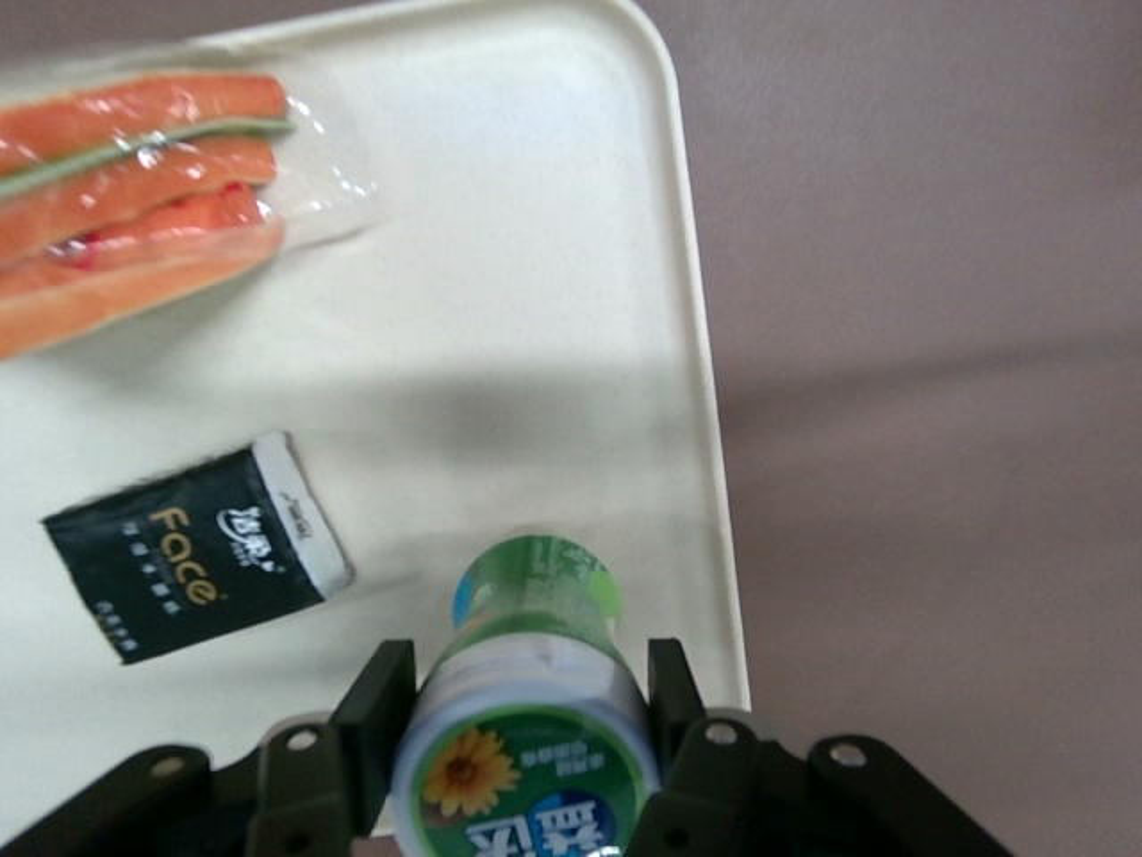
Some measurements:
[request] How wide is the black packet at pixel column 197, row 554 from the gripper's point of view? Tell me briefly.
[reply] I'd put it at 2.1 in.
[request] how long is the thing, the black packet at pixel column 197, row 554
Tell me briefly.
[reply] My estimate is 3.0 in.
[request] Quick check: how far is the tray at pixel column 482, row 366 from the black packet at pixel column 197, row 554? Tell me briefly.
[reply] The distance is about 4.1 in.
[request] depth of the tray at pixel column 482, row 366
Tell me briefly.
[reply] The camera is 8.7 in from the tray at pixel column 482, row 366.
